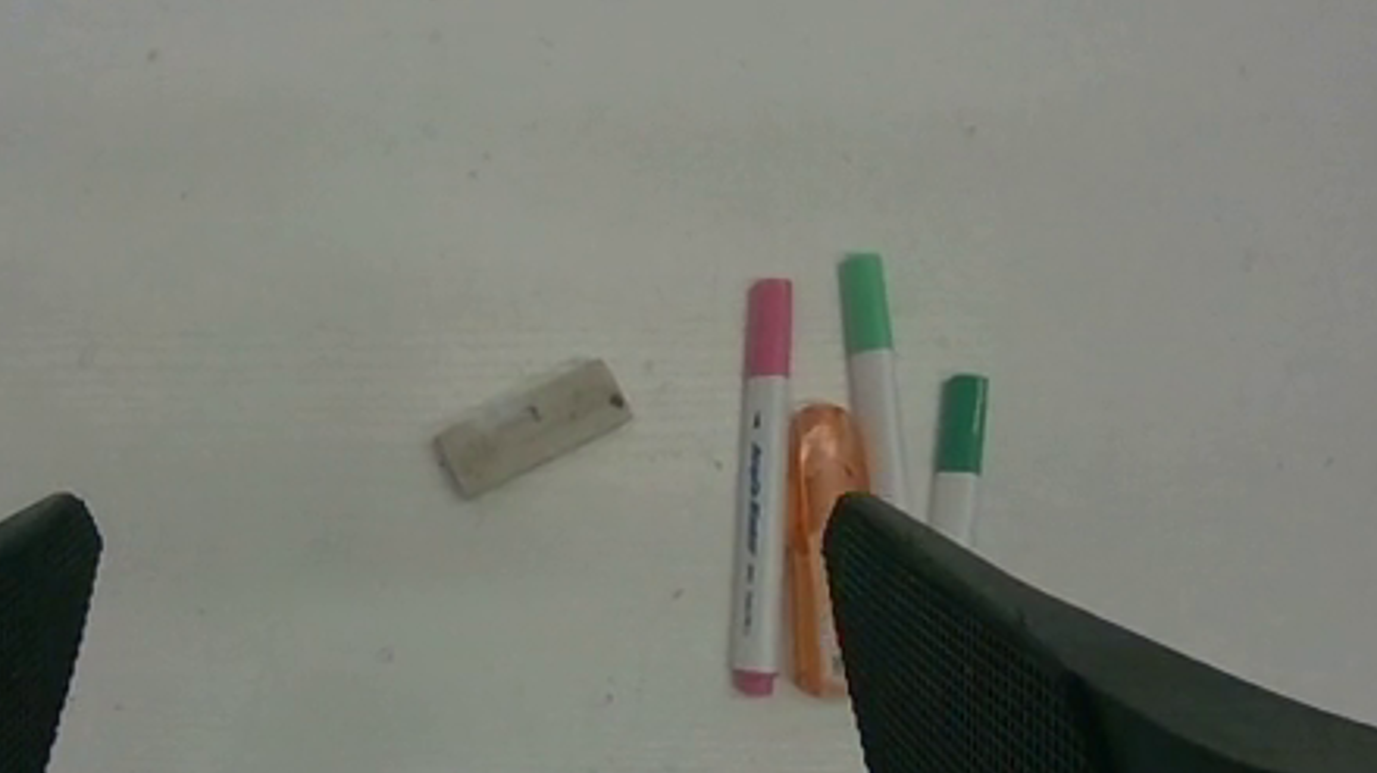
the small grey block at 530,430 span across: 2.2 cm.
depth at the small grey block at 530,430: 35.0 cm.
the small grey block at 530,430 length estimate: 5.7 cm.
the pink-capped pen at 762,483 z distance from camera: 35.8 cm.
